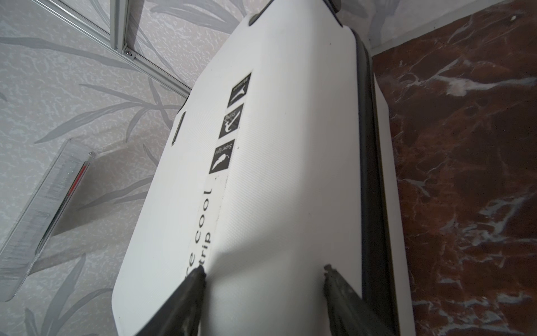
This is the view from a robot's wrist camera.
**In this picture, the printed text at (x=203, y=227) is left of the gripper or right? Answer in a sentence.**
To grasp the printed text at (x=203, y=227), the jaws have to slide left.

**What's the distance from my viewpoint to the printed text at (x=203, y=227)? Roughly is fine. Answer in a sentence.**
The camera depth at the printed text at (x=203, y=227) is 12 cm.

